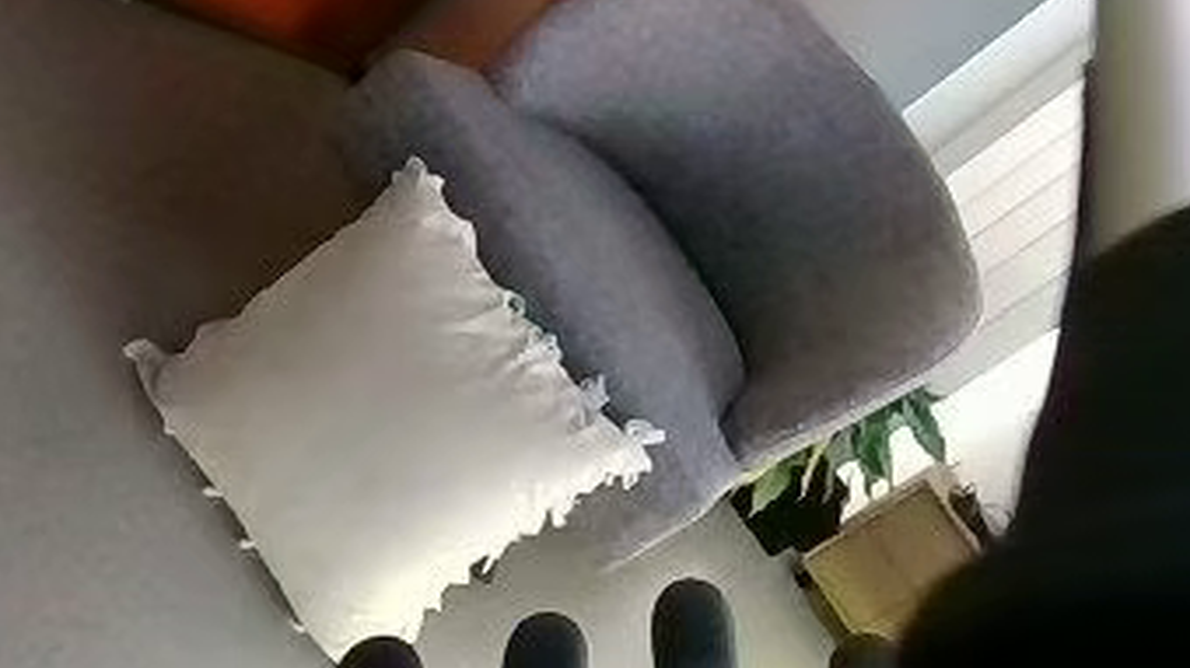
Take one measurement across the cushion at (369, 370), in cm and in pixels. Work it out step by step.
Physical span ≈ 37.4 cm
Endpoints: (297, 266), (497, 553)
Span in pixels = sqrt((497 - 297)^2 + (553 - 266)^2) = 350 px
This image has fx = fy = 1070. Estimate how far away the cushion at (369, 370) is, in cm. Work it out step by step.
Distance from the camera = focal length * physical span / span in pixels = 1070 * 37.4 / 350 = 114.3 cm
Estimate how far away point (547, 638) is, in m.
0.157
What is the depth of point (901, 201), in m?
1.687
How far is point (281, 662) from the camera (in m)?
1.110
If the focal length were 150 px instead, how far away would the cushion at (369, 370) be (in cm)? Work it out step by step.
Distance from the camera = focal length * physical span / span in pixels = 150 * 37.4 / 350 = 16.0 cm
